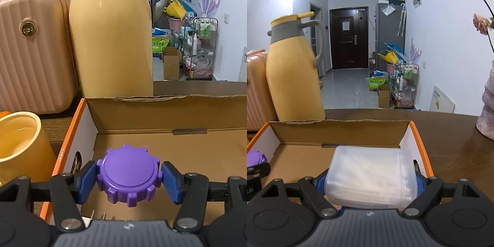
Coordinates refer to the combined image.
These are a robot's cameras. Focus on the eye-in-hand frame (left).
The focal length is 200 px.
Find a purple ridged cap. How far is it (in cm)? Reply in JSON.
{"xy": [129, 175], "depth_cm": 13.8}
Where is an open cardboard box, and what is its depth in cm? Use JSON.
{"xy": [181, 115], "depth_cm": 29.9}
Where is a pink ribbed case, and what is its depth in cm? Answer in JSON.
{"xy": [5, 51], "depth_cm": 27.4}
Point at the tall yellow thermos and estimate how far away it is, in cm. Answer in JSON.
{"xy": [112, 27], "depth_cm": 27.0}
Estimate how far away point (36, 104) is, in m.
0.34
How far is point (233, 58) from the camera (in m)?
1.41
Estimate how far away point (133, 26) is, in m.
0.28
